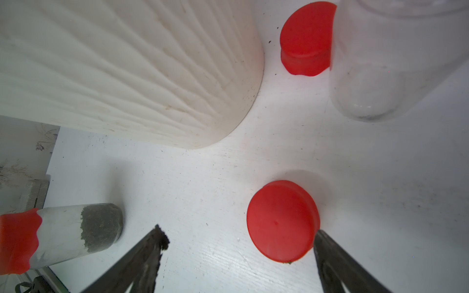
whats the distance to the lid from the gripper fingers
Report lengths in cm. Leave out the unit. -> 7.2
